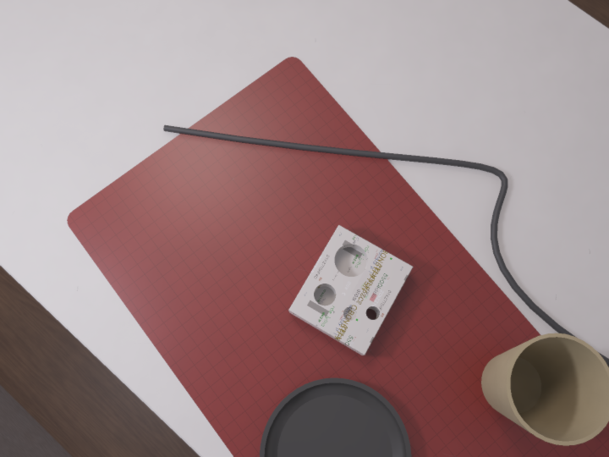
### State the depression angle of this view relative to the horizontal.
76 deg

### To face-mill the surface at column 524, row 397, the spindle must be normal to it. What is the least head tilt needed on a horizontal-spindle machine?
90 deg

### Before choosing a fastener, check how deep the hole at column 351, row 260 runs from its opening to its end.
15 mm

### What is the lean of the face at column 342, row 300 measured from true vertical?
90 deg

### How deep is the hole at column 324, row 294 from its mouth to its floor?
20 mm

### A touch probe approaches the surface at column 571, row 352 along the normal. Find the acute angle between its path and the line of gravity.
83 deg

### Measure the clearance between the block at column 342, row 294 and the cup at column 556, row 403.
104 mm

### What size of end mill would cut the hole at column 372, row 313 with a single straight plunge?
13 mm

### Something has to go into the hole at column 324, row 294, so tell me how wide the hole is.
21 mm

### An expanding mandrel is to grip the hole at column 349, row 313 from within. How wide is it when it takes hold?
13 mm

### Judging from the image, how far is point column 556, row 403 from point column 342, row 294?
212 mm

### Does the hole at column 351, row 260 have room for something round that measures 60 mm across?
no

